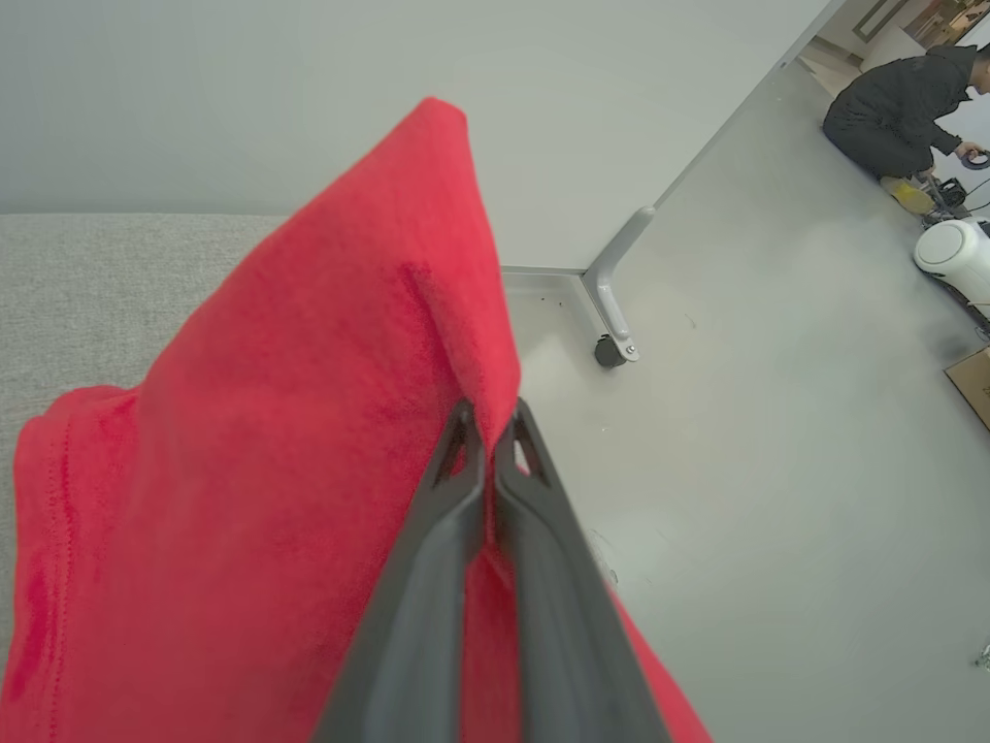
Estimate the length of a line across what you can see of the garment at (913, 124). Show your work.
Physical size ≈ 47.4 cm
Edge pixels: (890, 63), (929, 167)
Size in the image = √((929 − 890)² + (167 − 63)²) = 111 px
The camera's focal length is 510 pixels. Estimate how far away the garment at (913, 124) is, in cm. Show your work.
Distance = focal length × physical size / size in the image = 510 × 47.4 / 111 = 217.8 cm
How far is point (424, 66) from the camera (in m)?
0.561
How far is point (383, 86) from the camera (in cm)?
56.6
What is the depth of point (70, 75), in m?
0.446
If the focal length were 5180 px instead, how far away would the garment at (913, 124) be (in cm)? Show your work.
Distance = focal length × physical size / size in the image = 5180 × 47.4 / 111 = 2212.0 cm
